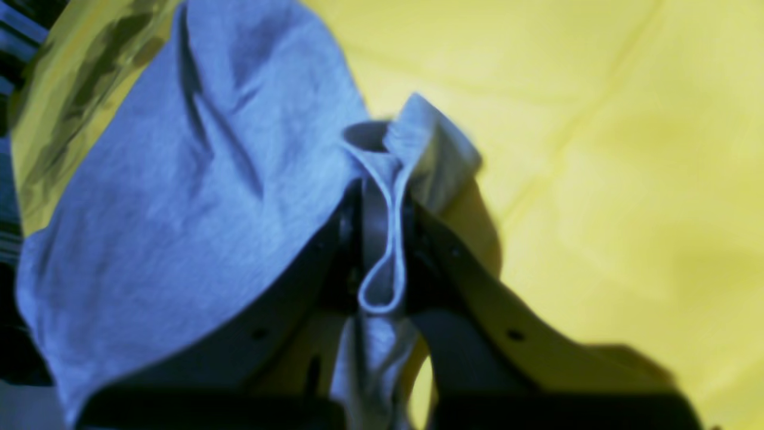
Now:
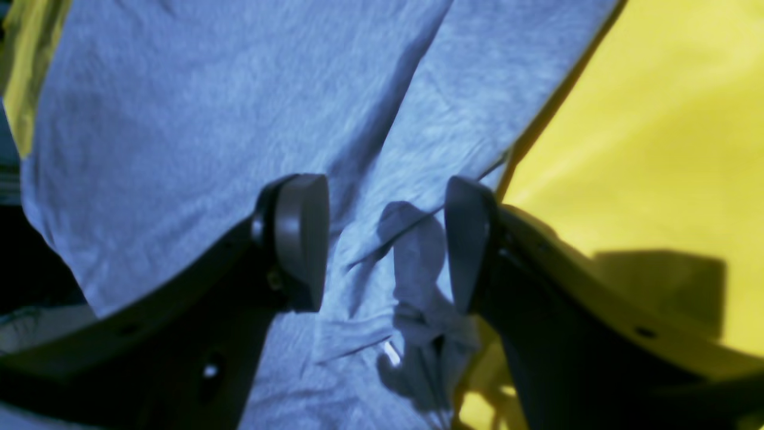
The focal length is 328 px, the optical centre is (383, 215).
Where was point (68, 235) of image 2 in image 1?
[60, 338]
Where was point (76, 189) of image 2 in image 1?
[86, 286]
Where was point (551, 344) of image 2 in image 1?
on the gripper
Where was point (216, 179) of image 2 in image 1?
hidden
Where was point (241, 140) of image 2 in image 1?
hidden
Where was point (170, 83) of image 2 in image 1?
[231, 194]
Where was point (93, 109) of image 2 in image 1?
[132, 203]
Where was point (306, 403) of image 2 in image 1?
out of view
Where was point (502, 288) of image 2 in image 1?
on the gripper
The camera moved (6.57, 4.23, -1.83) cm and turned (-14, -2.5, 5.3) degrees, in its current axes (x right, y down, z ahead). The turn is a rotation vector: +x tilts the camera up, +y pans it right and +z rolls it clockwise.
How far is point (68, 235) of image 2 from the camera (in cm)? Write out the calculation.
Same point in image 1: (60, 338)
Lens distortion: small
Corrected for the turn = (60, 338) rotated by (14, 2.5, -5.3) degrees = (114, 275)
Parallax in x = 114 - 68 = 46 px
Pixels from centre = 114 - 383 = -269 px
Depth = (focal length * move right - pixels from centre * move ahead) / parallax = (328 * 6.57 - (-269) * (-1.83)) / 46 = (2154.96 - 492.27) / 46 = 1662.69 / 46 = 36.1 cm
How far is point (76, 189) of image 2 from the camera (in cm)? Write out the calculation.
Same point in image 1: (86, 286)
Lens distortion: small
Corrected for the turn = (86, 286) rotated by (14, 2.5, -5.3) degrees = (123, 228)
Parallax in x = 123 - 76 = 47 px
Pixels from centre = 123 - 383 = -260 px
Depth = (focal length * move right - pixels from centre * move ahead) / parallax = (328 * 6.57 - (-260) * (-1.83)) / 47 = (2154.96 - 475.8) / 47 = 1679.16 / 47 = 35.7 cm
